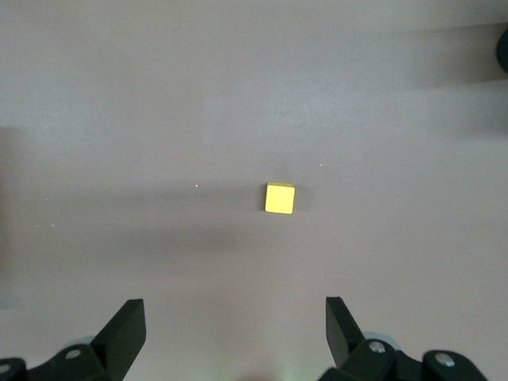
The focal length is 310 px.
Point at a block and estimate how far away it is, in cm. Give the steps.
Position in the image: (279, 198)
Edges: (264, 196), (294, 199)
Size in the image = √((294 − 264)² + (199 − 196)²) = 30 px
True size ≈ 5.5 cm
Distance = focal length × true size ÷ size in the image = 310 × 5.5 ÷ 30 = 56.8 cm
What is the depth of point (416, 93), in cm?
56.7
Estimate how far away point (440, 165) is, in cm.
58.9
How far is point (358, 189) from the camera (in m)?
0.603
